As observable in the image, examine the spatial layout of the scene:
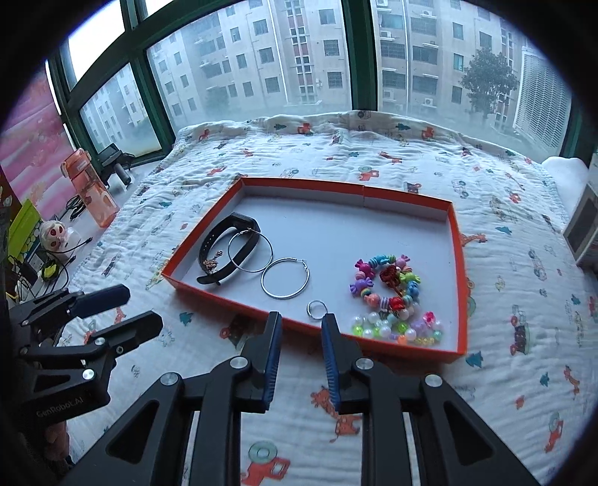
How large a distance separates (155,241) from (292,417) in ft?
1.034

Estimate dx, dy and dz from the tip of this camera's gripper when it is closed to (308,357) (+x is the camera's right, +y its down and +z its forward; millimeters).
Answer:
(6, 46, 50)

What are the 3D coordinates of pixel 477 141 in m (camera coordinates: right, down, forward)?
(0.403, -0.265, 0.354)

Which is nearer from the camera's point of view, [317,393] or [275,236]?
[317,393]

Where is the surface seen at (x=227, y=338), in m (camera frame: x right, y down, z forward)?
(-0.068, 0.075, 0.199)

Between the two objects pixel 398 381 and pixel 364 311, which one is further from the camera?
pixel 364 311

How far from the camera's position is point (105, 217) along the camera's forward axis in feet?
1.329

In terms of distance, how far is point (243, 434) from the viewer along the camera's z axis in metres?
0.139

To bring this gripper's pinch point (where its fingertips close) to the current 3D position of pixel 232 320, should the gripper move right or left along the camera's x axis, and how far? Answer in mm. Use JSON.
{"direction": "left", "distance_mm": 66}

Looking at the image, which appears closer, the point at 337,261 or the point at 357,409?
the point at 357,409

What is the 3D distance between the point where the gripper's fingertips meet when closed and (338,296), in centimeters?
8.7

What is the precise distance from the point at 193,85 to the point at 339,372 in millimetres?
721

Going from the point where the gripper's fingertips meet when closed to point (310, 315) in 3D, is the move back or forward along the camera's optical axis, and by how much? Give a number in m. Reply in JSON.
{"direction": "forward", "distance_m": 0.071}

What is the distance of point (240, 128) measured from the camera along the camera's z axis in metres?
0.491

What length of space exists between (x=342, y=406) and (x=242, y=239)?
0.802ft

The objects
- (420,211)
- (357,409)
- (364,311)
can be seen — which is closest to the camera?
(357,409)

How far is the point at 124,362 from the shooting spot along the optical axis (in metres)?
0.186

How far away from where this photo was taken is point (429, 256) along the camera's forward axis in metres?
0.221

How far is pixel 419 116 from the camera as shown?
397 mm

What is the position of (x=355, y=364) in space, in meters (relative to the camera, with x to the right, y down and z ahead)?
(0.020, 0.038, 0.074)

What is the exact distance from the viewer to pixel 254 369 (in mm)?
75

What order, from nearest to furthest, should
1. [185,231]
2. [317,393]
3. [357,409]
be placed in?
[357,409] < [317,393] < [185,231]

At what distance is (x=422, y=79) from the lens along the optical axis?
32.6cm

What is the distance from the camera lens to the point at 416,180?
0.313 meters

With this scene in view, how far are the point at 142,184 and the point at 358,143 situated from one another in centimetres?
50.7

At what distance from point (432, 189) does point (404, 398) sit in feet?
1.067

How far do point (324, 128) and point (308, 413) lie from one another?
19.65 inches
